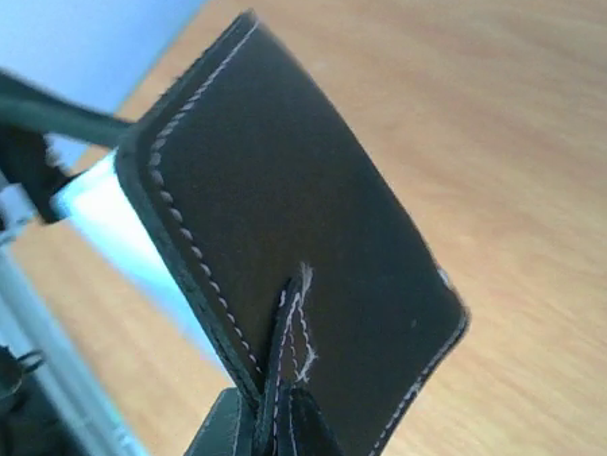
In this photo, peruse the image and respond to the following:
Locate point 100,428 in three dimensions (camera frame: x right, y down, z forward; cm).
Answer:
(-19.8, 19.6, 50.1)

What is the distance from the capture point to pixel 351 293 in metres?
0.13

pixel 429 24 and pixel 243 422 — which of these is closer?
pixel 243 422

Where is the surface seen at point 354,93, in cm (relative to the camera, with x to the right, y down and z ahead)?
(4.9, -13.1, 52.2)

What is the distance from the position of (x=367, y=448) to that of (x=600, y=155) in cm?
38.4

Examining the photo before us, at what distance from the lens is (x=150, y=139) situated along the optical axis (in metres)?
0.10

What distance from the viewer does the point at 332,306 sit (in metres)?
0.12

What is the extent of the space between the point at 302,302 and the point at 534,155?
1.248 ft

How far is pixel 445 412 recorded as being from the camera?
40.0cm

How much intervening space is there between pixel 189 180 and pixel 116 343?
47.3 centimetres

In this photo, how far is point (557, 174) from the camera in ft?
1.41

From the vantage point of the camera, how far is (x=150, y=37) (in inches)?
27.13

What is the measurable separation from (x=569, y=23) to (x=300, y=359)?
0.47 m

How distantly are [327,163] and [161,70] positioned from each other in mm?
559

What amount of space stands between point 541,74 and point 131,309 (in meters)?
0.44

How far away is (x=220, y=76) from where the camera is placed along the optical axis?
11.9 centimetres

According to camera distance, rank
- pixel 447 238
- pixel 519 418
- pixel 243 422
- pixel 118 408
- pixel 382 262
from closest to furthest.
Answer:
1. pixel 243 422
2. pixel 382 262
3. pixel 519 418
4. pixel 447 238
5. pixel 118 408

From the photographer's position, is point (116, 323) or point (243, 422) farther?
point (116, 323)

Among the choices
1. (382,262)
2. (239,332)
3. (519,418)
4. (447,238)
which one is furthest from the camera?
(447,238)

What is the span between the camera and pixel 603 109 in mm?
433

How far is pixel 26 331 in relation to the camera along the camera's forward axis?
1.879 feet

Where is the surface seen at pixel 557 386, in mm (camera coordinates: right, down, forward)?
(176, 110, 381)

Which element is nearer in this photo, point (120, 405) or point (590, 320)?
point (590, 320)
